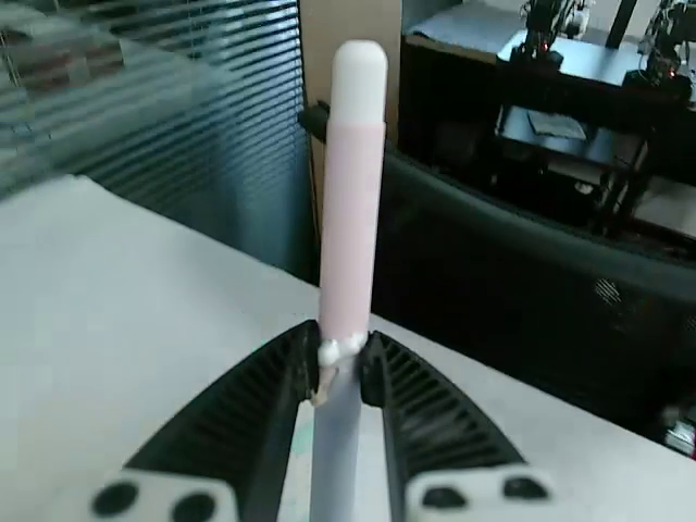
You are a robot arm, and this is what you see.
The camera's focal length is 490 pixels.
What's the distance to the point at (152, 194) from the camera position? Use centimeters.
93.3
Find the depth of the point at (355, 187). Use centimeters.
12.0
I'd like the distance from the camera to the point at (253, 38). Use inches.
40.8
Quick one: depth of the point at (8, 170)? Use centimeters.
69.8
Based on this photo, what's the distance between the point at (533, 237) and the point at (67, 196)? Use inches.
23.5
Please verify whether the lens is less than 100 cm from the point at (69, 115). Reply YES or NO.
YES
